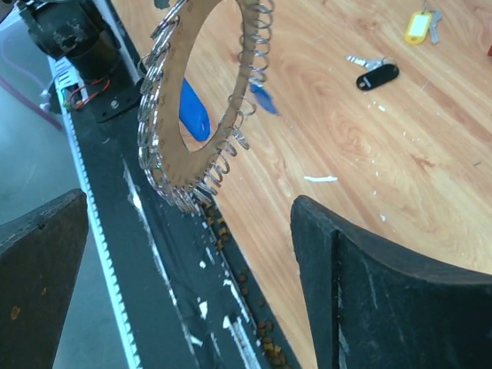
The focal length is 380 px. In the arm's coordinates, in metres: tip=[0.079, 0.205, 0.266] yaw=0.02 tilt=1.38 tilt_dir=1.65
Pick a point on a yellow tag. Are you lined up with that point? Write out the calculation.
Yellow tag: pixel (417, 31)
Spot straight below the gripper: (277, 293)
Gap right in the picture ≈ 0.191 m
Gap up in the picture ≈ 0.281 m
Picture right, in the arm's axes = (cos(yaw), sin(yaw)) = (cos(0.02), sin(0.02)) = (1.000, 0.020)
Picture up, in the arm's axes = (-sin(yaw), cos(yaw)) = (-0.020, 1.000)
Move = gap right × picture right + gap up × picture up = 0.191 × (1.000, 0.020) + 0.281 × (-0.020, 1.000) = (0.185, 0.285) m
New position = tip + move = (0.079, 0.205) + (0.185, 0.285) = (0.264, 0.490) m
Distance to move = √(0.185² + 0.285²) = 0.340 m
Lined up (within 0.02 m)? 0.340 ≥ 0.02, so no
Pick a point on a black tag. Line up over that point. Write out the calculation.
Black tag: pixel (375, 78)
Spot straight below the gripper: (277, 293)
Gap right in the picture ≈ 0.133 m
Gap up in the picture ≈ 0.225 m
Picture right, in the arm's axes = (cos(yaw), sin(yaw)) = (cos(0.02), sin(0.02)) = (1.000, 0.020)
Picture up, in the arm's axes = (-sin(yaw), cos(yaw)) = (-0.020, 1.000)
Move = gap right × picture right + gap up × picture up = 0.133 × (1.000, 0.020) + 0.225 × (-0.020, 1.000) = (0.129, 0.228) m
New position = tip + move = (0.079, 0.205) + (0.129, 0.228) = (0.208, 0.433) m
Distance to move = √(0.129² + 0.228²) = 0.262 m
Lined up before moving (within 0.02 m)? 0.262 ≥ 0.02, so no
